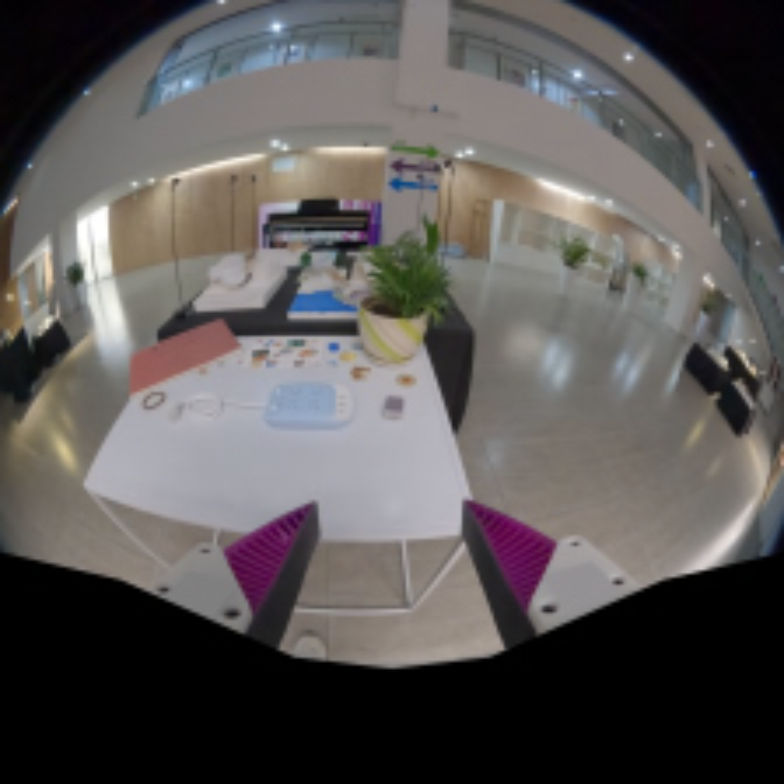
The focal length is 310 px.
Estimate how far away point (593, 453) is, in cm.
174.2
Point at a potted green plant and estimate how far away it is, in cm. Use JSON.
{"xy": [411, 281], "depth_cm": 65.9}
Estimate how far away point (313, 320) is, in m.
1.021
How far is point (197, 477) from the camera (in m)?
0.459
